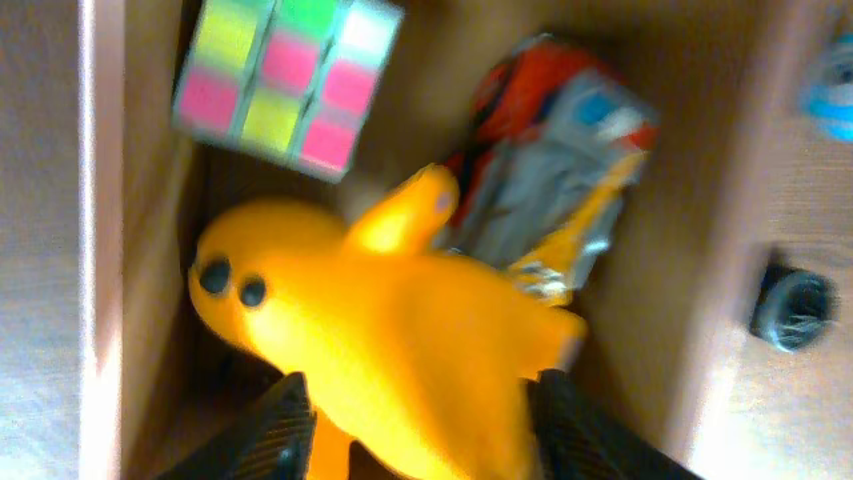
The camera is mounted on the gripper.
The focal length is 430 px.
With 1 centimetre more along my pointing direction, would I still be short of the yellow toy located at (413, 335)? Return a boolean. True
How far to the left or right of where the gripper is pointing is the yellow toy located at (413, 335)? For the yellow toy located at (413, 335): 0.3 centimetres left.
